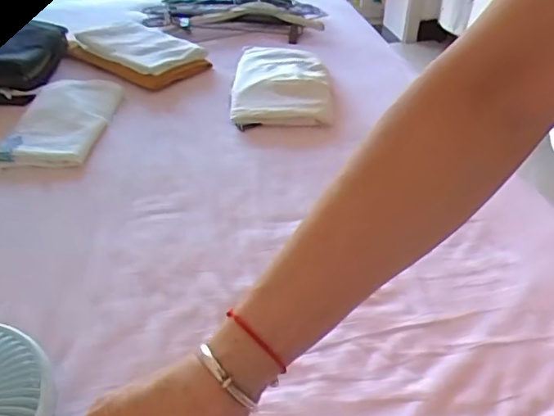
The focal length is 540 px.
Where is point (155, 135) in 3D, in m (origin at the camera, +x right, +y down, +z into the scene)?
(-0.195, -0.117, 0.862)

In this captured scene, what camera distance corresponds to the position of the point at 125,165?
0.788 meters

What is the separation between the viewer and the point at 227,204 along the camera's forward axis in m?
0.733

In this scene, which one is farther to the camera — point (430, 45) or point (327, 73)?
point (430, 45)

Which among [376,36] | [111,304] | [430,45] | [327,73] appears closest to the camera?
[111,304]

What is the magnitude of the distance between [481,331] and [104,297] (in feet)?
1.341

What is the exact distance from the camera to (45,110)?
893 mm

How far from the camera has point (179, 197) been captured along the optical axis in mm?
744

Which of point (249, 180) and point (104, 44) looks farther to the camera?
point (104, 44)

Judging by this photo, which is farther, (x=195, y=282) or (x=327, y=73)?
(x=327, y=73)

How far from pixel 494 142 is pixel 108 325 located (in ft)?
1.423

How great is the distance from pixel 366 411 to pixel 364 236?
0.263m

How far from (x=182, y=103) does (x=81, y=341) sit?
545 mm

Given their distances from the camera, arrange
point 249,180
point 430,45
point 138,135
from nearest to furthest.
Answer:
point 249,180 < point 138,135 < point 430,45

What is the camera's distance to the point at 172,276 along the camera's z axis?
2.040ft

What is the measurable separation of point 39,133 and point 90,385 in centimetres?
47.2

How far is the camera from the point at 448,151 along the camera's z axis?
0.298 metres

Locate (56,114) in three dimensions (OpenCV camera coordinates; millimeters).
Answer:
(-364, -154, 882)

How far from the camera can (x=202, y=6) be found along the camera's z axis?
1211mm

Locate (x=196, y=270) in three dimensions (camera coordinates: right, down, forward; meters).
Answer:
(-0.095, 0.074, 0.634)

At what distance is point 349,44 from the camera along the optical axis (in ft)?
3.902

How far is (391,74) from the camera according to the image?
3.303ft

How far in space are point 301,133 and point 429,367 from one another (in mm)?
484
